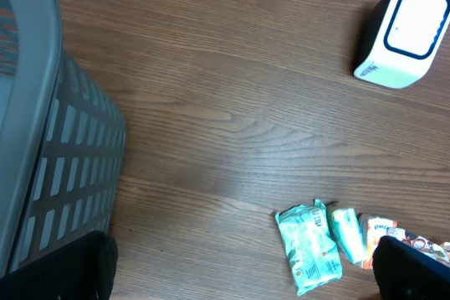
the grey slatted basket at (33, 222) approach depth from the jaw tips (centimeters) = 5
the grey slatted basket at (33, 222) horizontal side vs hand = left
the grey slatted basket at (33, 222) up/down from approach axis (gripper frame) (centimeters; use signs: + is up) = -4
